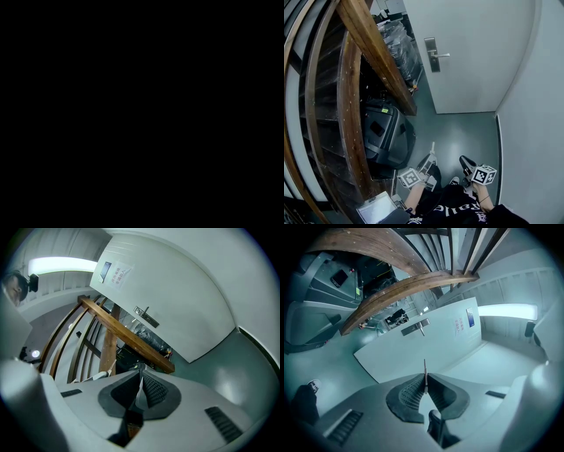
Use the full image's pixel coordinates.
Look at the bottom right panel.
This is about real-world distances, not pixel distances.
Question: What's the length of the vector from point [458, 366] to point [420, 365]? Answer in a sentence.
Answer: The segment joining point [458, 366] and point [420, 365] has a length of 60.9 cm.

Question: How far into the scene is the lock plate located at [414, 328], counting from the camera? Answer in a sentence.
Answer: Along the camera's viewing axis, the lock plate located at [414, 328] is 76.5 cm out.

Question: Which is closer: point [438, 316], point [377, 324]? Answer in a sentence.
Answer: Between point [438, 316] and point [377, 324], the one more in the foreground is point [438, 316].

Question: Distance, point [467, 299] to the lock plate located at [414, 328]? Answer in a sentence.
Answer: Measured point to point, point [467, 299] and the lock plate located at [414, 328] are 89.7 cm apart.

